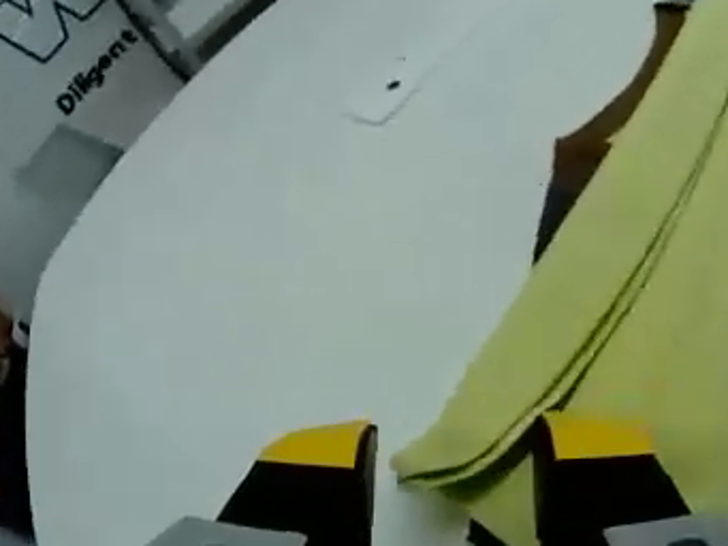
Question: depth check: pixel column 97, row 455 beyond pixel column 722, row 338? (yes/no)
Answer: yes

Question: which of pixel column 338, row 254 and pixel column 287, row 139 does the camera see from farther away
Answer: pixel column 287, row 139

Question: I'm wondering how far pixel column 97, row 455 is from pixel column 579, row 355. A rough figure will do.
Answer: 31 centimetres

